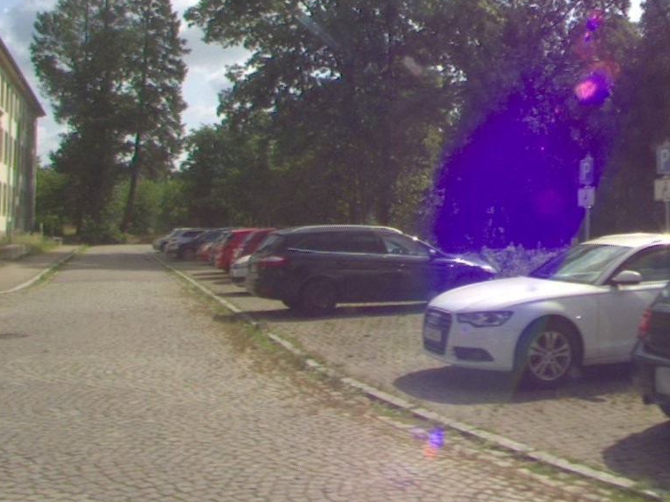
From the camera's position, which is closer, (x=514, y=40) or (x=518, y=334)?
(x=518, y=334)

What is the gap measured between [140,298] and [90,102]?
6725cm

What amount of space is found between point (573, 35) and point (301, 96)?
702 inches

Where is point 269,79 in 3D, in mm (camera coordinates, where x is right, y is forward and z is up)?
(-3641, 51305, 9699)

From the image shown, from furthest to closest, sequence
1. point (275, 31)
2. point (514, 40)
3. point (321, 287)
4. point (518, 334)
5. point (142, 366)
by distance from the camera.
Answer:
point (275, 31) → point (514, 40) → point (321, 287) → point (142, 366) → point (518, 334)

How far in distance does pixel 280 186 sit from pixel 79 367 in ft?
137

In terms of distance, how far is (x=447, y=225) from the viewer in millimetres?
55451

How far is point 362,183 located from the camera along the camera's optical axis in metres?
53.1

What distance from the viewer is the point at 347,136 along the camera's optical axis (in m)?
53.3

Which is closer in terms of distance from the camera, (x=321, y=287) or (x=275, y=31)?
(x=321, y=287)

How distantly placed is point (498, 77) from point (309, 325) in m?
30.5

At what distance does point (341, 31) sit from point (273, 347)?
39.8 meters

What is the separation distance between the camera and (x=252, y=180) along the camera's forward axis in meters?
50.0

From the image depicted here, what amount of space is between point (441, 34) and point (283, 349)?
3374 cm

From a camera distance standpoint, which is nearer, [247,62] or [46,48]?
[247,62]

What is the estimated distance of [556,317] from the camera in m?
8.60

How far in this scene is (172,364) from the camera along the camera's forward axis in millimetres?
9978

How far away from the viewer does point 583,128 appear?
56.0m

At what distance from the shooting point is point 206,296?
19.7 meters

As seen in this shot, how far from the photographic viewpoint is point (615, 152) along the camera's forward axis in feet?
194

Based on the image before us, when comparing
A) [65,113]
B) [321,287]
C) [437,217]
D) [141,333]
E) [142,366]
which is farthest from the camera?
[65,113]

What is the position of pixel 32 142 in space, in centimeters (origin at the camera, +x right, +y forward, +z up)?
(-2594, 8156, 937)

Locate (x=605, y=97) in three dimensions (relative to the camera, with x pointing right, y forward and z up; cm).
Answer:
(1822, 5526, 999)
